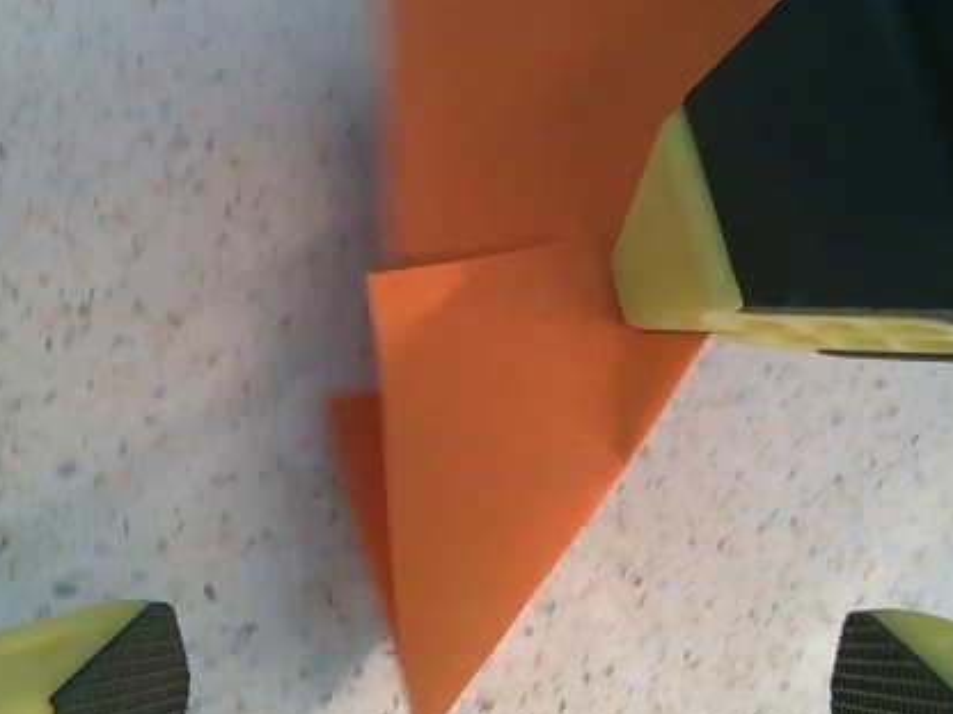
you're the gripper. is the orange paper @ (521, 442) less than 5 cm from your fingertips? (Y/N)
N

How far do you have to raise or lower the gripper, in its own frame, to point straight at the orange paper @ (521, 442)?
down by 2.9 cm

